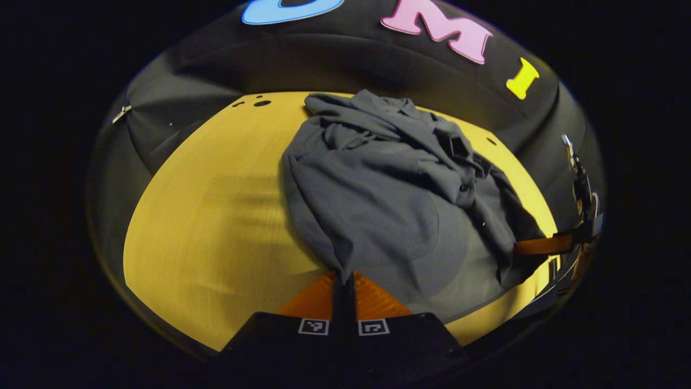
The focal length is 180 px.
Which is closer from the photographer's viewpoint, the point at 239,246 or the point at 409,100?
the point at 239,246

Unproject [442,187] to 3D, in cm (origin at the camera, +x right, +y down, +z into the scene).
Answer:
(13.3, -1.6, 21.0)

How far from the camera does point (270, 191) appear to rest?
202 millimetres

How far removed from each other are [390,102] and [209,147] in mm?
518

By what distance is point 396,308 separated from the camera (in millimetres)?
80

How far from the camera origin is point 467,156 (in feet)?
0.79

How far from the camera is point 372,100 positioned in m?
0.42

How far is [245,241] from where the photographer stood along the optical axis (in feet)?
0.51

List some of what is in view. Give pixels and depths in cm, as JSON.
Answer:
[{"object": "dark grey shirt", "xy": [388, 200], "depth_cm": 20.2}, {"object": "yellow wooden table", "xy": [205, 227], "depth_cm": 15.5}]

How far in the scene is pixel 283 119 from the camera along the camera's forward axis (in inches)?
13.07

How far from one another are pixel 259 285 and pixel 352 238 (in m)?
0.11

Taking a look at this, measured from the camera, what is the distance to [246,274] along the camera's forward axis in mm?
133

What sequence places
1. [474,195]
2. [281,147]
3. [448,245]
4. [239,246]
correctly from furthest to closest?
[281,147] → [474,195] → [448,245] → [239,246]

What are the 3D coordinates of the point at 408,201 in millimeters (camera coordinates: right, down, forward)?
(80, 5, 205)

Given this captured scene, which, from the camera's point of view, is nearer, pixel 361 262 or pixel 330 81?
pixel 361 262

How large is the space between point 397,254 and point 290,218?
120 millimetres

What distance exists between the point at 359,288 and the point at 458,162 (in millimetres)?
282

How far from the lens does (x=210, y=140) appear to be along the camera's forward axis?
267mm
